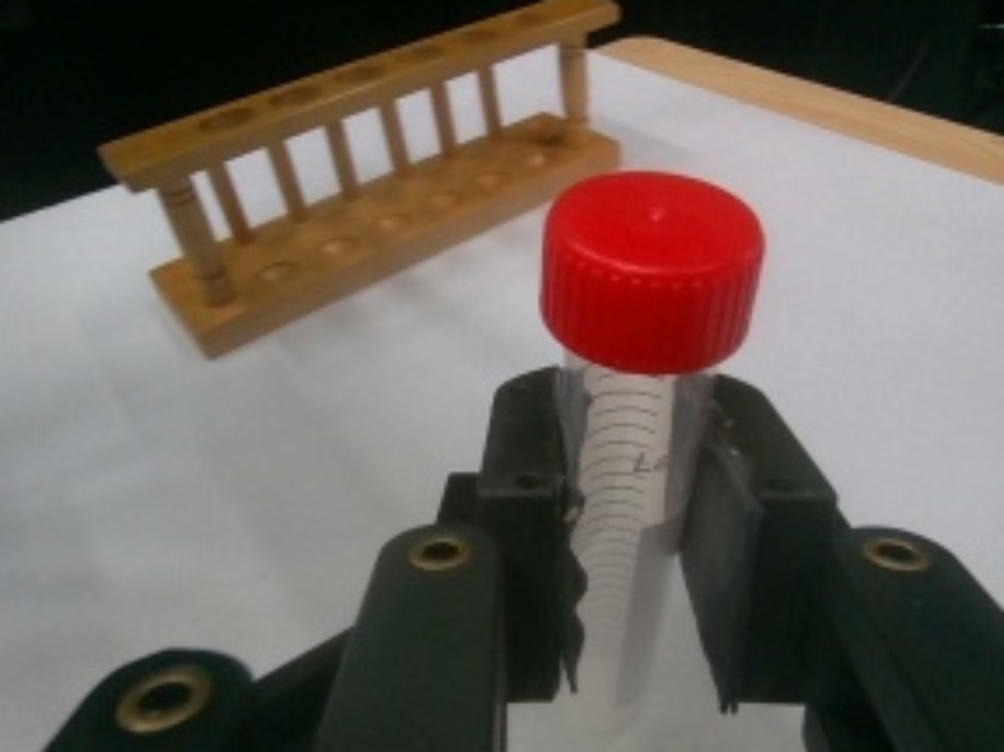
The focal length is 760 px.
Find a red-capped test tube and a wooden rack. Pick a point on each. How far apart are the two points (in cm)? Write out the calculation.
Red-capped test tube: pixel (655, 243), depth ≈ 5.8 cm
Wooden rack: pixel (253, 281), depth ≈ 33.9 cm
Gap in the image plane ≈ 14.5 cm
Depth gap = 33.9 − 5.8 = 28.1 cm
Total distance = √(gap in the image plane² + depth gap²) = √(14.5² + 28.1²) = 31.6 cm
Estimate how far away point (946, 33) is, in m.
1.34
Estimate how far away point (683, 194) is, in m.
0.06
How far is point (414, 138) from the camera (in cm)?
47.8
